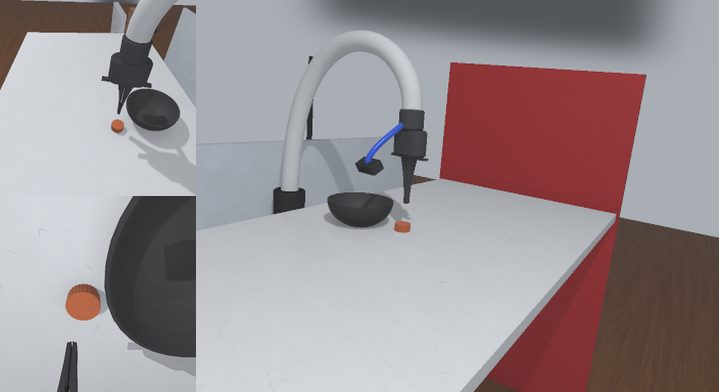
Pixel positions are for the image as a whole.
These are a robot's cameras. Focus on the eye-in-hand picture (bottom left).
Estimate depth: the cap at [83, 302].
The distance from the camera to the cap at [83, 302] is 16.4 cm.
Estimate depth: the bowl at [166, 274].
The distance from the camera to the bowl at [166, 274] is 16.7 cm.
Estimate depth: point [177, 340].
The distance from the camera to point [177, 340] is 15.7 cm.
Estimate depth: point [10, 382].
The distance from the camera to point [10, 382] is 27.6 cm.
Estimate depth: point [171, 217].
The distance from the camera to point [171, 217] is 13.8 cm.
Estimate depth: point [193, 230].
The distance from the camera to point [193, 230] is 14.5 cm.
